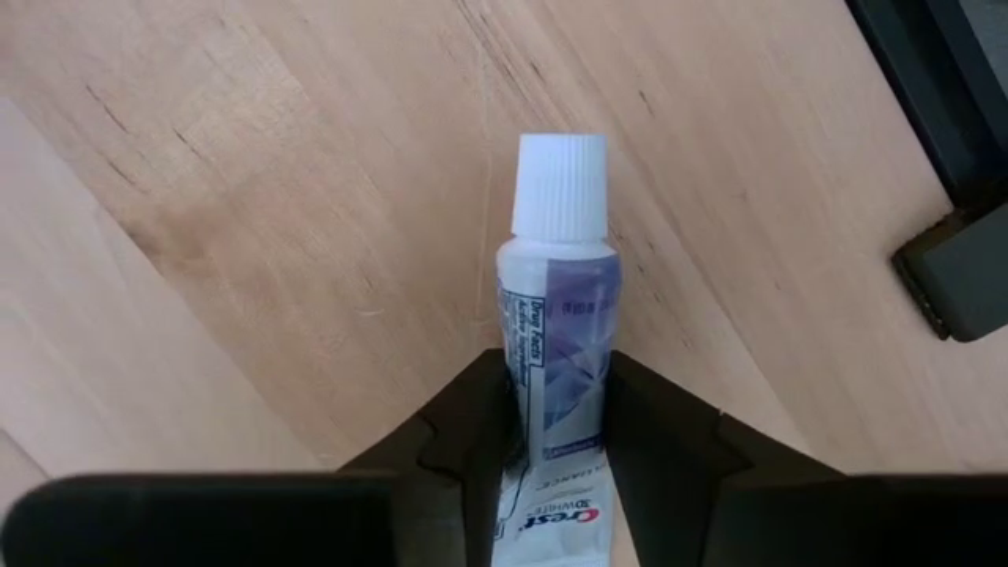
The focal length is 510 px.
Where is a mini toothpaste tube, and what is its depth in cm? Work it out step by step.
Pixel: (558, 262)
Edges: (506, 350), (610, 351)
Span in the image = √((610 − 506)² + (351 − 350)²) = 104 px
Actual span ≈ 1.9 cm
Depth = focal length × actual span ÷ span in the image = 510 × 1.9 ÷ 104 = 9.3 cm
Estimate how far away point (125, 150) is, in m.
0.099
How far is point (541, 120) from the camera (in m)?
0.105
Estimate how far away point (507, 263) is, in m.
0.088
